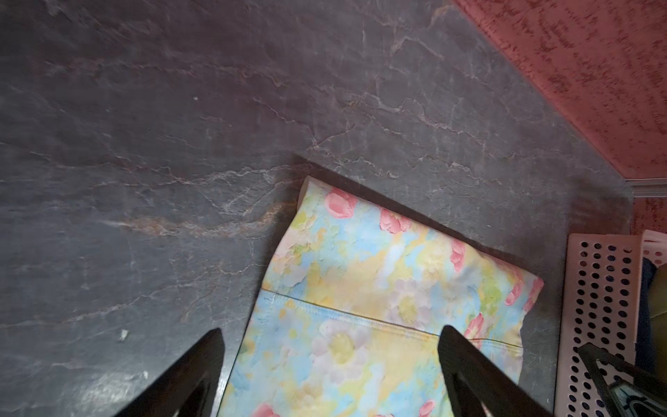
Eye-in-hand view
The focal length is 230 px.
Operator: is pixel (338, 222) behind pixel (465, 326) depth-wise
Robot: no
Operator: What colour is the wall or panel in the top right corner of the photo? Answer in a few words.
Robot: Dull red
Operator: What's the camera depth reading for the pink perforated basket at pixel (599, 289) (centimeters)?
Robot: 37
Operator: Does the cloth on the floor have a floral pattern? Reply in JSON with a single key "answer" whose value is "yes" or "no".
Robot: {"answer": "yes"}
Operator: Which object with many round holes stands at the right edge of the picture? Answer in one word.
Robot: Basket
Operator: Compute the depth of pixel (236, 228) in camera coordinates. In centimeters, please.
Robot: 18
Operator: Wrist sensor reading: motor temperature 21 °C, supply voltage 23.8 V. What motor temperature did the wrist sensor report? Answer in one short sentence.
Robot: The motor temperature was 21 °C.
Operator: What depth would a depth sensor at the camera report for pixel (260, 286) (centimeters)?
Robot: 19
